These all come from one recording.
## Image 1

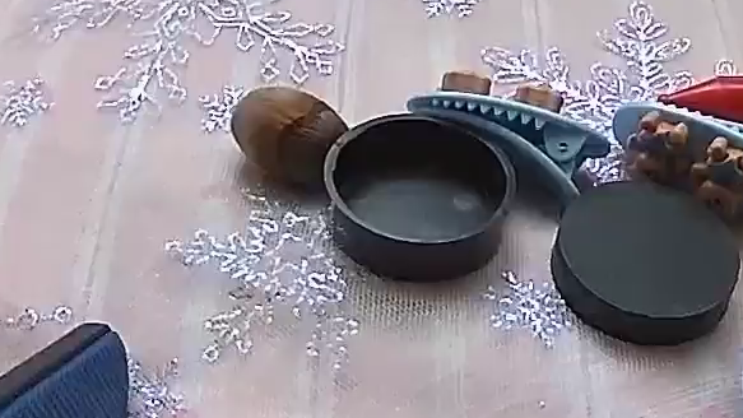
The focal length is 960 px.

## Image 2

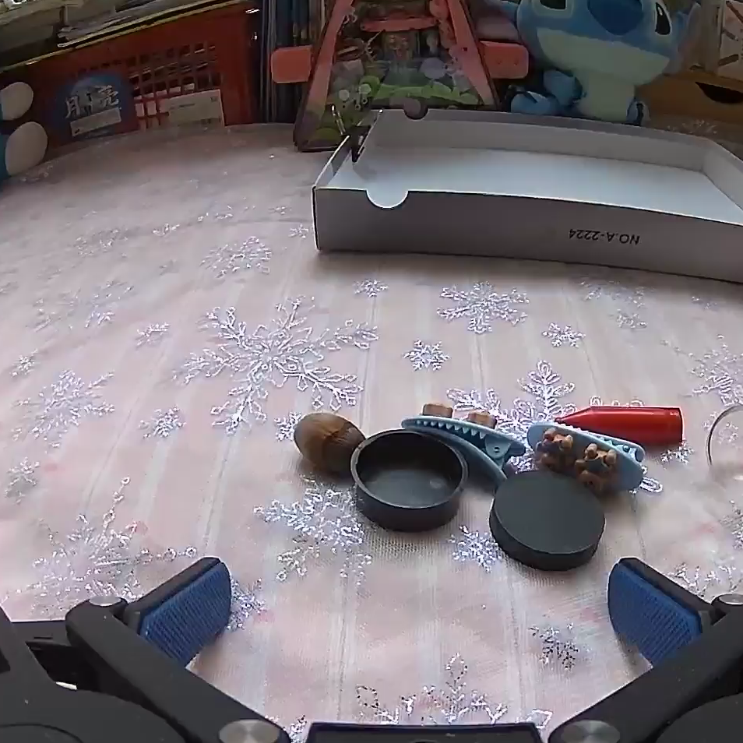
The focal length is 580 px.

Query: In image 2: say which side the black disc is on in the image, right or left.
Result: Right
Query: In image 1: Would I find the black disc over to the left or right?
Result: Right
